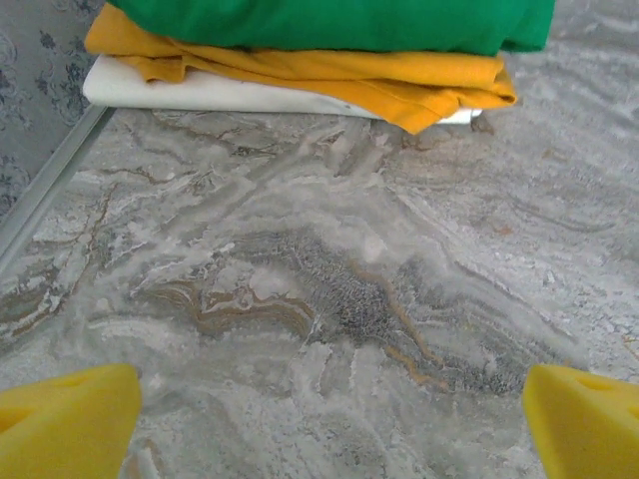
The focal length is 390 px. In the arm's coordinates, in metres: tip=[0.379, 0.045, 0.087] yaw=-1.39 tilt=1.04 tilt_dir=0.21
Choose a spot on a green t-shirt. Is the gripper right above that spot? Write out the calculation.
Green t-shirt: pixel (329, 22)
Going straight down, the gripper lands at: (337, 432)
Error right in the image ≈ -0.001 m
Error up in the image ≈ 0.184 m
Image right, in the arm's axes = (cos(yaw), sin(yaw)) = (cos(-1.39), sin(-1.39)) = (0.180, -0.984)
Image up, in the arm's axes = (-sin(yaw), cos(yaw)) = (0.984, 0.180)
Move = error right × image right + error up × image up = -0.001 × (0.180, -0.984) + 0.184 × (0.984, 0.180) = (0.181, 0.034) m
Target = tip + move = (0.379, 0.045) + (0.181, 0.034) = (0.560, 0.079) m
Length of the move = √(0.181² + 0.034²) = 0.184 m
Lined up (within 0.02 m)? 0.184 ≥ 0.02, so no
